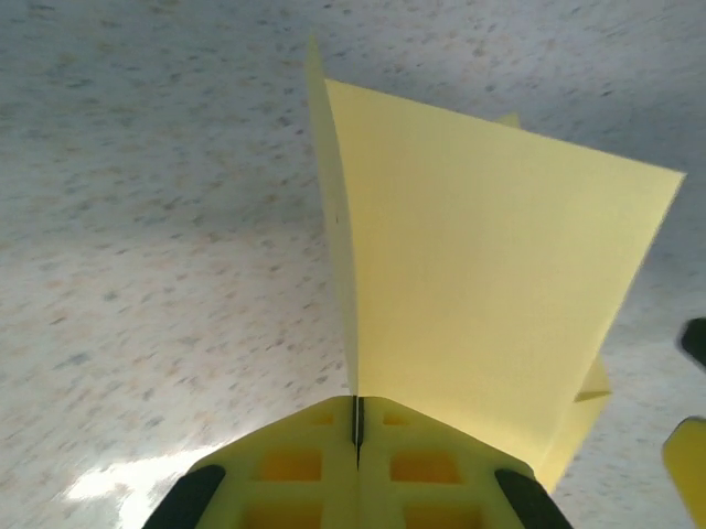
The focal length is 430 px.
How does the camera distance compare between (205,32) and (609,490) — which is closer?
(205,32)

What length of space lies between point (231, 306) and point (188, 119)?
7.7 cm

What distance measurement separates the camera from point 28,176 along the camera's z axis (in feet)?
0.503

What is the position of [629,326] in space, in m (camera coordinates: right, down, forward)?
(0.161, 0.037, 0.248)

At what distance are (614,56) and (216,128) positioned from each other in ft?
0.698

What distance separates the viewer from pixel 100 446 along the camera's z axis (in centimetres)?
16.8

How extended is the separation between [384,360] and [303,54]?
5.36 inches

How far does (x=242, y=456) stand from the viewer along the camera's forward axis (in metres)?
0.066

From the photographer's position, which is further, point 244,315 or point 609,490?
point 609,490

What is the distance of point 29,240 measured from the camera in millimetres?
155

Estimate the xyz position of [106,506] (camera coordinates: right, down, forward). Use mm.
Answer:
(-99, 97, 170)

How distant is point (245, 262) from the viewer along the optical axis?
0.588 ft

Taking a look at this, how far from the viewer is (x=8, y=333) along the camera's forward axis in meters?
0.155

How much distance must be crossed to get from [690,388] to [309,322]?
25.0 cm

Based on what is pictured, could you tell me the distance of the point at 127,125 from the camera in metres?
0.162

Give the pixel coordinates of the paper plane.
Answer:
(484, 285)

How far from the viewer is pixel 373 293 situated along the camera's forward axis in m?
0.105
